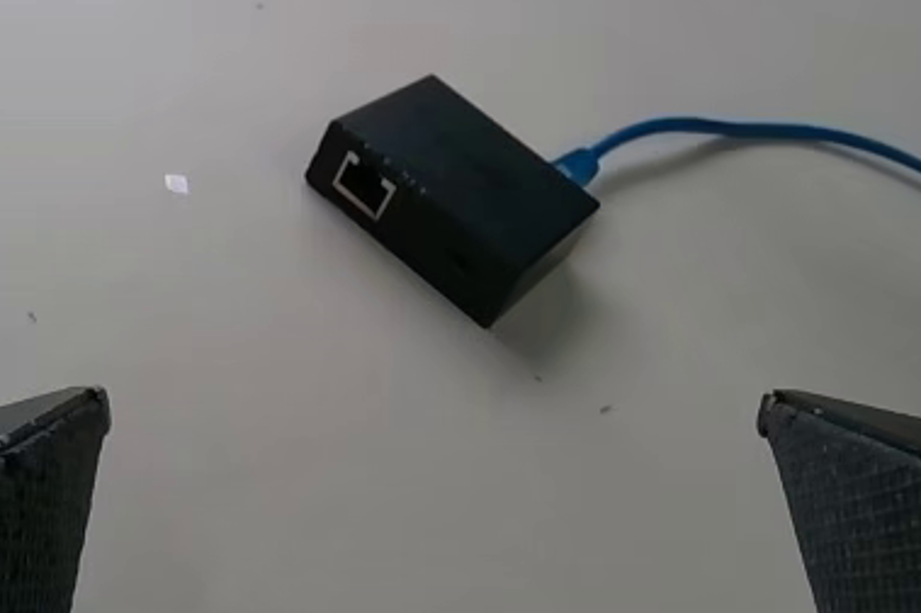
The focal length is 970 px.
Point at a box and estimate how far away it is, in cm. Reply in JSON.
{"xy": [450, 195], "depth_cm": 21.6}
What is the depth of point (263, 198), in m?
0.217
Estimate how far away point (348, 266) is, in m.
0.213
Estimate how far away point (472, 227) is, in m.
0.212
